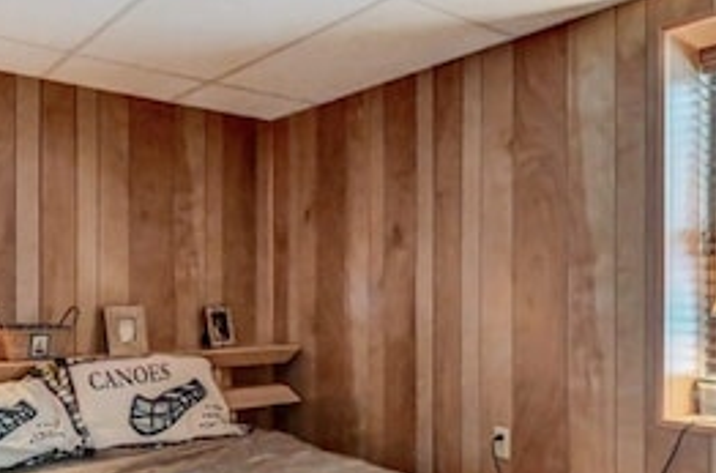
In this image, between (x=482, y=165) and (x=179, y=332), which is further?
(x=179, y=332)

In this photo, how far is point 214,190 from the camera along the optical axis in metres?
3.71

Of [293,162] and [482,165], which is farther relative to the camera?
[293,162]

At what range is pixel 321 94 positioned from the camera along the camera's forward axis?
3451 millimetres

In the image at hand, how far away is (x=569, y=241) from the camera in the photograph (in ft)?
8.31

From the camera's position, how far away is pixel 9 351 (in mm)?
2824

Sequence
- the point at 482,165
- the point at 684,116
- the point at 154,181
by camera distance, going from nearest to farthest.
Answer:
the point at 684,116, the point at 482,165, the point at 154,181

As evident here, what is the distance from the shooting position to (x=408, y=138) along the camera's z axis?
318 cm

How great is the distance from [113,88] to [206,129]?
1.70ft

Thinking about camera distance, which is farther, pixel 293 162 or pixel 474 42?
pixel 293 162

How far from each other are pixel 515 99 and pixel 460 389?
3.68 feet

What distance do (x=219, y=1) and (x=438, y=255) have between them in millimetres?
1279

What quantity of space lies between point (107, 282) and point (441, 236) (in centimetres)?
152

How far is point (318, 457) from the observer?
8.35 feet

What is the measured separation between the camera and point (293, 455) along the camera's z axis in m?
2.57

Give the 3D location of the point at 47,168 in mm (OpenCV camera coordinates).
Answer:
(-1346, -284, 3148)

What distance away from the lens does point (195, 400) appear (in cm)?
284

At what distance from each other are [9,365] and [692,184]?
8.35ft

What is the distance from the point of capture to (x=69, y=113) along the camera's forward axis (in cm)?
324

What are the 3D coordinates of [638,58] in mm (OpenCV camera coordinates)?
(881, -549, 2408)

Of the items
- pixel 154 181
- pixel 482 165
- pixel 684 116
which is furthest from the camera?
pixel 154 181

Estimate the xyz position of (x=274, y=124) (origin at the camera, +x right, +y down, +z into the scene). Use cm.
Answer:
(-44, -57, 387)

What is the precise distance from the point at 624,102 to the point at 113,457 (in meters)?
2.09
